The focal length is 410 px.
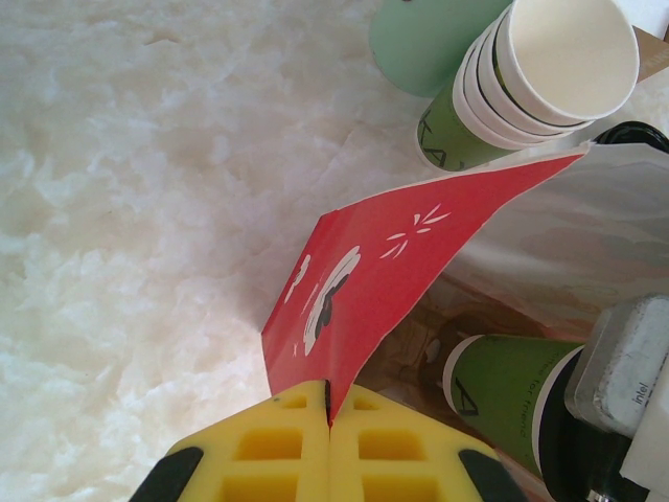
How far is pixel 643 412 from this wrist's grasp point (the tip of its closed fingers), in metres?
0.08

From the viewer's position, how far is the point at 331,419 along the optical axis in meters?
0.07

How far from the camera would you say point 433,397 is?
0.32 meters

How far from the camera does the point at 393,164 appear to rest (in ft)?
1.23

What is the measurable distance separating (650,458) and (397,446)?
76mm

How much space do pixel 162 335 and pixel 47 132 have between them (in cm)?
18.2

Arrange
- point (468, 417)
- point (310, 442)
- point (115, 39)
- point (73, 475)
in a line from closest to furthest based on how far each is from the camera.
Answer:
point (310, 442)
point (468, 417)
point (73, 475)
point (115, 39)

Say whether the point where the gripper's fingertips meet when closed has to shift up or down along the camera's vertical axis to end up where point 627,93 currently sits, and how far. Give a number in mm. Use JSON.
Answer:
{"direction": "up", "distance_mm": 128}

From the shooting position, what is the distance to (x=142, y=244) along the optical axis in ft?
1.06

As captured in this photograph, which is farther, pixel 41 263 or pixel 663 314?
pixel 41 263

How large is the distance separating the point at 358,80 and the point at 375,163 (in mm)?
79

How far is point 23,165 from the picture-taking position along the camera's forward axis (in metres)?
0.31

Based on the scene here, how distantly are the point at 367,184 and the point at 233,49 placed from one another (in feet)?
0.54

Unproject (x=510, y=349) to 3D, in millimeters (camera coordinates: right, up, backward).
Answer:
(105, -55, -235)

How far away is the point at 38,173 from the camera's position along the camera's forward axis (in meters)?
0.31

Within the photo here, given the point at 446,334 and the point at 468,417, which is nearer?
the point at 468,417

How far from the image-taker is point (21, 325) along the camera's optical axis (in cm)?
30.2

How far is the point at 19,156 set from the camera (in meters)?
0.31

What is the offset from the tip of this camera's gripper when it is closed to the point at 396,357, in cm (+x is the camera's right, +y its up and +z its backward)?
(5.3, -4.6, -22.9)

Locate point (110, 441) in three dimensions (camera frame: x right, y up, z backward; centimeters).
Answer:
(-16.4, -14.1, -30.6)

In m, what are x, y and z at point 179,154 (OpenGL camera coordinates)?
(-0.122, 0.082, -0.336)

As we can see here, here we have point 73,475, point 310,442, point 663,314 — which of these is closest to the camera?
point 310,442

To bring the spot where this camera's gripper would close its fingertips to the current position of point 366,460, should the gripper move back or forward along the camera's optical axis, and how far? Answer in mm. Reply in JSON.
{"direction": "back", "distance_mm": 32}

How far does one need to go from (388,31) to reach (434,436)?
352 millimetres

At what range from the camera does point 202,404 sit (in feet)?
1.06

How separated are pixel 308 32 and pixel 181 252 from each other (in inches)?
8.88

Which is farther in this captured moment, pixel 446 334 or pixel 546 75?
pixel 446 334
